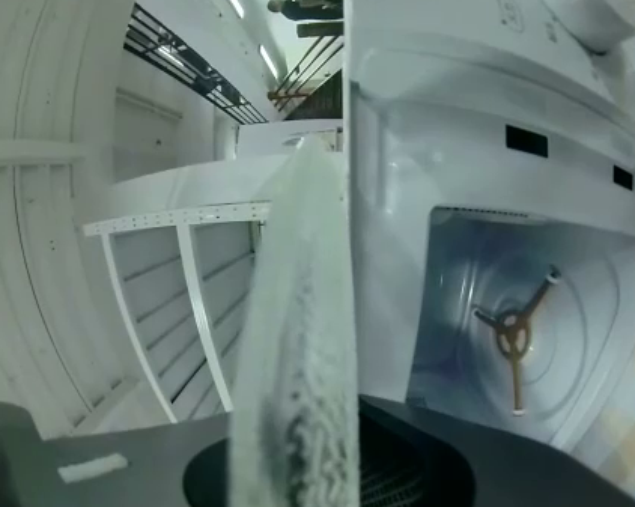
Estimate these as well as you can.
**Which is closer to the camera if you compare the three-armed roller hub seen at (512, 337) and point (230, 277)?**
three-armed roller hub seen at (512, 337)

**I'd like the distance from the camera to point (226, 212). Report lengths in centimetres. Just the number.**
64.2

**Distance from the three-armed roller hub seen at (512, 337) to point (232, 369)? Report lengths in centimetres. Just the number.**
103.9

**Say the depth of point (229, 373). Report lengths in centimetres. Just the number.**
87.8

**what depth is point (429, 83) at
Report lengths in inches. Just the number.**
2.6

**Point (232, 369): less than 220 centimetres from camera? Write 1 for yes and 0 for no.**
1

